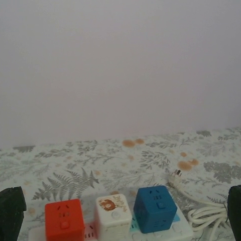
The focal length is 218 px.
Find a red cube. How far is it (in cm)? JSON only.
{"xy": [64, 221], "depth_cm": 34.2}
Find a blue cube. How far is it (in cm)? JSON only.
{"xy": [154, 208], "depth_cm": 38.2}
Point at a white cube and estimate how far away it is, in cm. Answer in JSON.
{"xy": [112, 215], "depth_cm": 36.3}
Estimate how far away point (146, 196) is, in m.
0.403
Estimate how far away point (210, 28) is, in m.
0.596
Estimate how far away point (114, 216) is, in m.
0.362
